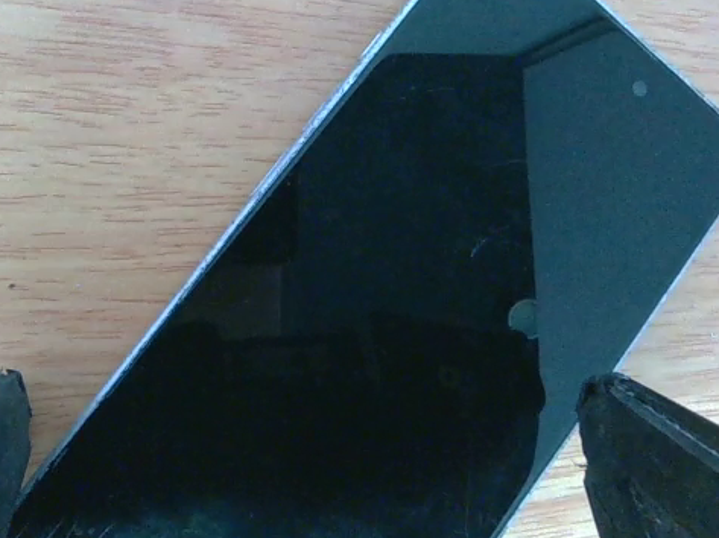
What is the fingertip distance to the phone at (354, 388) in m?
0.013
